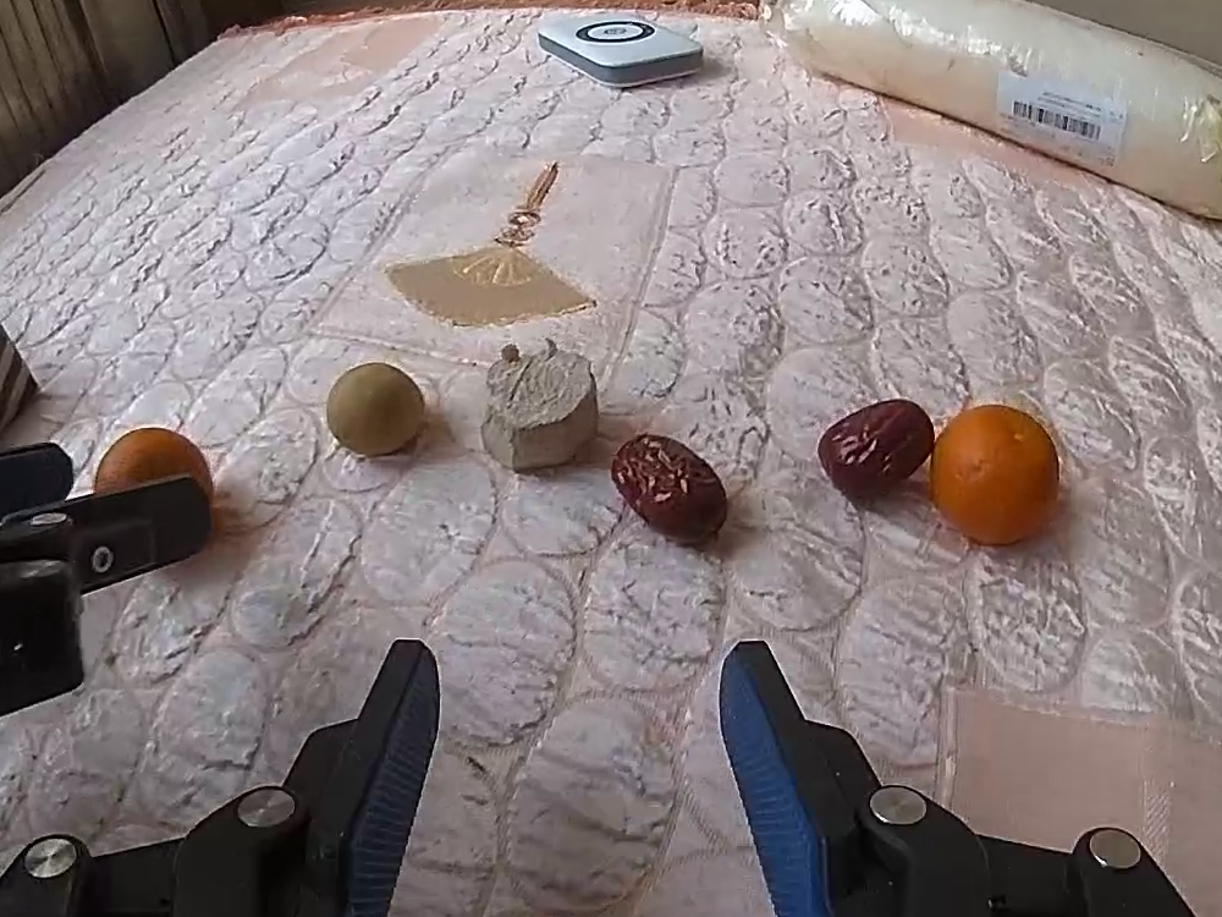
Of the firm round fruit at (991, 472) and the tan round fruit at (374, 412), the shallower in depth is the firm round fruit.
The width across the tan round fruit at (374, 412) works out to 2.5 cm.
